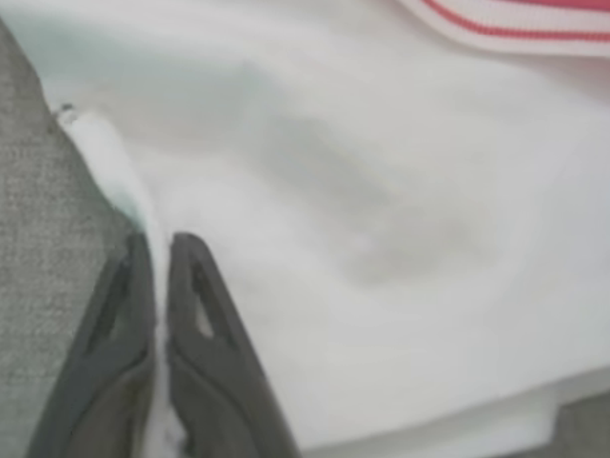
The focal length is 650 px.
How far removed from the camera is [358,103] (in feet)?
0.402

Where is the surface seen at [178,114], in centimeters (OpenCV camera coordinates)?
(-2.3, -2.1, 11.7)

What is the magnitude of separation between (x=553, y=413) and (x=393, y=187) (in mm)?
42

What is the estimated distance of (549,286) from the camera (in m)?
0.117

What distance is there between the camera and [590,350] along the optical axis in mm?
112

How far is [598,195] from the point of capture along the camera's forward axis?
12.7 cm

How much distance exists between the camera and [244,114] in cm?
11.7

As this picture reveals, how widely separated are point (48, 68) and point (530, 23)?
9.7 cm

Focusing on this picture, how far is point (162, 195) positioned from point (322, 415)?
44 mm

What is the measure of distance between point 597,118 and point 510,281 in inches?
1.69

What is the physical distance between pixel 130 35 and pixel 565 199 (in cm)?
8.3

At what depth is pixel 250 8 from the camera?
12.7 cm

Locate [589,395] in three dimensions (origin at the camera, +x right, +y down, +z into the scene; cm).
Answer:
(4.4, 2.6, 11.6)

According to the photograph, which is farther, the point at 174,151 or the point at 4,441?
the point at 174,151

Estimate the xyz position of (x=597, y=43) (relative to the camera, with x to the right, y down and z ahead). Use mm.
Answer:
(57, -37, 142)

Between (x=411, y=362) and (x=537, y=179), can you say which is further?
(x=537, y=179)

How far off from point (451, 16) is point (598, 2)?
33 millimetres

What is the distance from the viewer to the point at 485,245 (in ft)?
0.387

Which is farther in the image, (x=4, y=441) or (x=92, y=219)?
(x=92, y=219)

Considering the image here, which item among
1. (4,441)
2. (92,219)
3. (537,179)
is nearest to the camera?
(4,441)

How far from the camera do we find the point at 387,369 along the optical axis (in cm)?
10.3

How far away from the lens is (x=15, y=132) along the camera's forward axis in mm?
111

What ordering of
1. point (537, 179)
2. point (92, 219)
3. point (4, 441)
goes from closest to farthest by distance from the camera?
point (4, 441) → point (92, 219) → point (537, 179)
